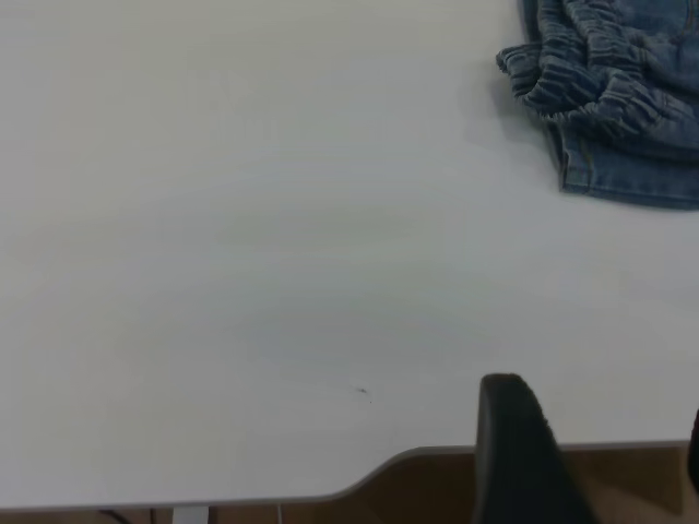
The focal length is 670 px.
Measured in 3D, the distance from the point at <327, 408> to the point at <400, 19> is 28.7 cm.
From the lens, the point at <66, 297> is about 37.0 cm away.
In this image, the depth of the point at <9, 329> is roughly 36.2 cm.
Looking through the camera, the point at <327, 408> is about 34.9 cm away.
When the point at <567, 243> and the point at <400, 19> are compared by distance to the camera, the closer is the point at <567, 243>.
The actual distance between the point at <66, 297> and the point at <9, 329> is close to 3.2 cm.
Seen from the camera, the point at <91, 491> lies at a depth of 31.9 cm.
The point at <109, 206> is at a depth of 40.0 cm.
